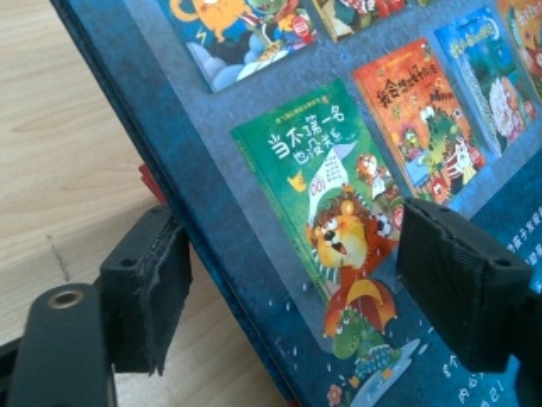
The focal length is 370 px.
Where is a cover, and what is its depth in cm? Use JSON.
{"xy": [539, 200], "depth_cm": 15.1}
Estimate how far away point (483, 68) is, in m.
0.140
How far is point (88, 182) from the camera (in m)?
0.220
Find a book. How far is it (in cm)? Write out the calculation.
Pixel: (431, 138)
Opposite edges: (389, 54), (460, 191)
Size in pixels = sqrt((460 - 389)^2 + (191 - 54)^2) = 154 px
Physical size ≈ 5.0 cm
Depth = focal length * physical size / size in pixels = 370 * 5.0 / 154 = 12.0 cm
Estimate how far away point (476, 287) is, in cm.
7.0
